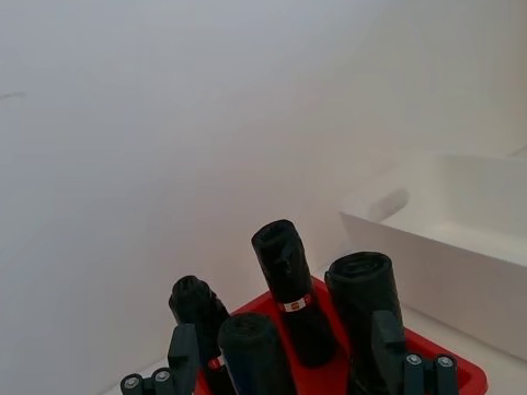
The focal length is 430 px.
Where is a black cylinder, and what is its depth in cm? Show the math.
Pixel: (278, 245)
Endpoints: (276, 301), (312, 287)
Span in the image = sqrt((312 - 276)^2 + (301 - 287)^2) = 39 px
Real span ≈ 3.7 cm
Depth = focal length * real span / span in the image = 430 * 3.7 / 39 = 40.8 cm
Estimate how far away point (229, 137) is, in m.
0.536
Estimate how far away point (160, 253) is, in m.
0.519
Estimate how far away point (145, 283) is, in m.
0.516
